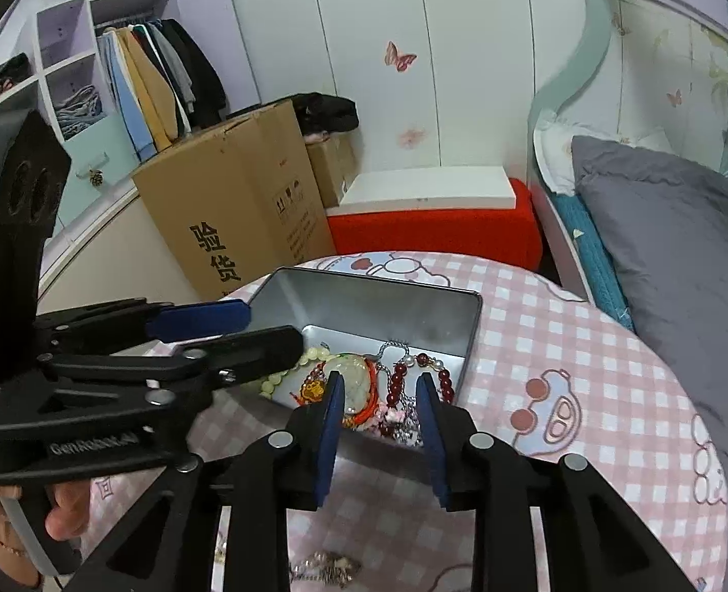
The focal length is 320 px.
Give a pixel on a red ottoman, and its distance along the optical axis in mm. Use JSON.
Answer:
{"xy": [430, 225], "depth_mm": 1028}

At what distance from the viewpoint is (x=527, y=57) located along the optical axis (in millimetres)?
798

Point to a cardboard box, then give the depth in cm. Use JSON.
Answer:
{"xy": [236, 209], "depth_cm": 72.7}

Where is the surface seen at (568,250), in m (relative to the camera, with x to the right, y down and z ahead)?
(0.550, -0.128, 0.721)

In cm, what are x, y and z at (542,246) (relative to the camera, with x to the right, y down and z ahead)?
(65.5, -18.6, 102.2)

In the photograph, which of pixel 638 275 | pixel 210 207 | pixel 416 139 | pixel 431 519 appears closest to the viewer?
pixel 431 519

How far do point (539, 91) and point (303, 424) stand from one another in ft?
4.29

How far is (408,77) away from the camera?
3.246 feet

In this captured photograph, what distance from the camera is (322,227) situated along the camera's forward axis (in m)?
1.04

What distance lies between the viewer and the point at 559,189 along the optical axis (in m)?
0.85

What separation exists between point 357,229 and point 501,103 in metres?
0.76

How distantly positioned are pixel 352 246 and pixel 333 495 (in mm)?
1043

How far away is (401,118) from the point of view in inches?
44.05

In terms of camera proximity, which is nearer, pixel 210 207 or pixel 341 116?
pixel 210 207

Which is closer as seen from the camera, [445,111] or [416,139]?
[445,111]

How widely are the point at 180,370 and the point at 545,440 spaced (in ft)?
0.62

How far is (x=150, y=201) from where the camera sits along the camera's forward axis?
0.76 metres

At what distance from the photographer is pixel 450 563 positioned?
117 mm

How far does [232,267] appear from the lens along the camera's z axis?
2.900ft
